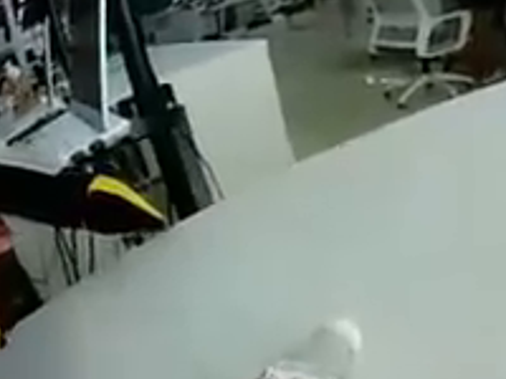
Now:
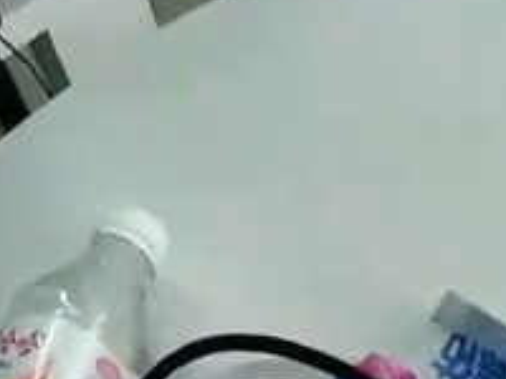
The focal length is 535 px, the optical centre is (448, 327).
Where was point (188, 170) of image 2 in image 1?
[361, 290]
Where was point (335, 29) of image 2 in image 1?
[463, 190]
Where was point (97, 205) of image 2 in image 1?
[291, 301]
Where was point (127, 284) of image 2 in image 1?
[341, 362]
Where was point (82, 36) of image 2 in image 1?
[216, 116]
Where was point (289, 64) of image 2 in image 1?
[430, 217]
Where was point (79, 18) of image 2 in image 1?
[214, 99]
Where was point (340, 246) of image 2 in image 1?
[466, 359]
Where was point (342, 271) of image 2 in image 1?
[467, 374]
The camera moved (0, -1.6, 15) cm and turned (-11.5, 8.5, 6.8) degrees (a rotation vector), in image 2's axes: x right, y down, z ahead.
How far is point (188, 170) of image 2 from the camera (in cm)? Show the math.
In image 1: (361, 290)
Lens distortion: too large to triangulate
Depth by eye ≈ 26.5 cm
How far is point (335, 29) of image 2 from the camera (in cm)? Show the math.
In image 1: (463, 190)
Lens distortion: too large to triangulate
Depth by eye ≈ 37.1 cm
